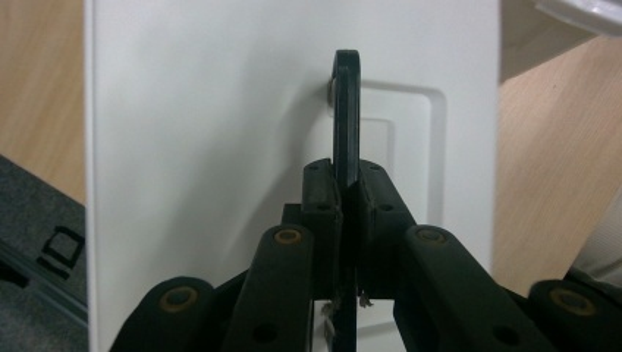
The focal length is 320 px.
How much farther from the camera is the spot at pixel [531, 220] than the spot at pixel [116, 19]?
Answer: 12.5 cm
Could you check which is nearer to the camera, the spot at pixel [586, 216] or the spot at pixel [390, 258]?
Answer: the spot at pixel [390, 258]
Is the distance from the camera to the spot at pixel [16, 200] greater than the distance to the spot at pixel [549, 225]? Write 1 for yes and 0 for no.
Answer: 1
